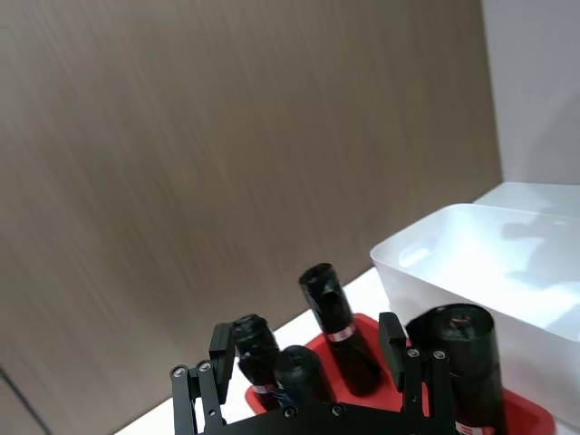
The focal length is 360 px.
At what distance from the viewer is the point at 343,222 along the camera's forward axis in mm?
657

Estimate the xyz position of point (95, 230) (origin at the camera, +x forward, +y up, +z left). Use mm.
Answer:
(461, -22, 256)

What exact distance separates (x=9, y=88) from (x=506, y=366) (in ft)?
2.030

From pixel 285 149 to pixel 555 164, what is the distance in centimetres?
59.9

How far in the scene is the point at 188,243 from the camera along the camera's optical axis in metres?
0.522

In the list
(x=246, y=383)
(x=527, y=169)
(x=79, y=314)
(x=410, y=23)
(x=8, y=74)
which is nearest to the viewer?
(x=8, y=74)

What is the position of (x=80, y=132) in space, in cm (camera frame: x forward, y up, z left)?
(43.9, 10.0, 26.3)

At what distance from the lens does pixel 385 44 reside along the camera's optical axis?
2.120 feet

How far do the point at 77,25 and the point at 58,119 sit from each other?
114mm

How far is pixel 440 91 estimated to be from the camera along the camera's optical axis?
2.392ft

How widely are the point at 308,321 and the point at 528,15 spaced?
2.344ft

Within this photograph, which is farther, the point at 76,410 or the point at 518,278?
the point at 518,278

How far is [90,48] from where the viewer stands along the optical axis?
43.2 cm

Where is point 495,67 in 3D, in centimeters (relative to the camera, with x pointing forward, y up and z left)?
(77.4, 31.9, -44.5)

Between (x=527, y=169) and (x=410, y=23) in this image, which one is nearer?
(x=410, y=23)

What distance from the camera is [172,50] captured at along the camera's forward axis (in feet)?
1.565

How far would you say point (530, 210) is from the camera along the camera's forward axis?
0.713 meters

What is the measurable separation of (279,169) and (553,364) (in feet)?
1.376

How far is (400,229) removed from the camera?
0.727 metres

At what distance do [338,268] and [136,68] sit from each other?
18.01 inches

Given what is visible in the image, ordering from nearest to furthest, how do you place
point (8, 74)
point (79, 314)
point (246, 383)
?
point (8, 74), point (79, 314), point (246, 383)

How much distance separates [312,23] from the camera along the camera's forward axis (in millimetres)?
571
